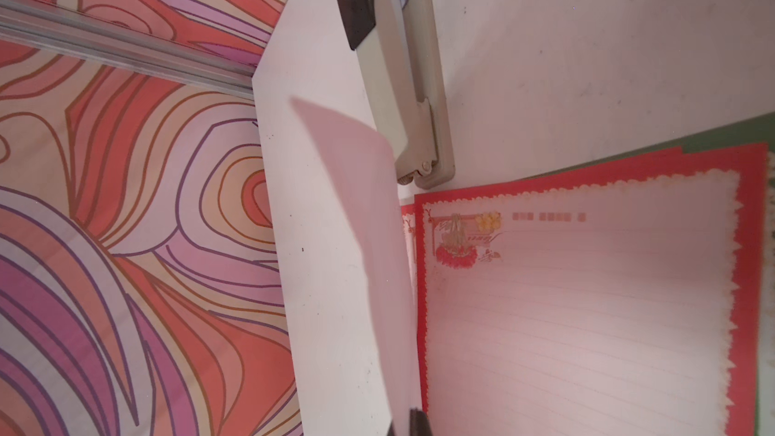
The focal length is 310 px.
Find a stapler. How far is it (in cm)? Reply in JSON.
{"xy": [385, 6], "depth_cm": 19.8}
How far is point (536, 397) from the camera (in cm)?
18.1
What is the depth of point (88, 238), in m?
0.374
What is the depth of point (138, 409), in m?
0.375
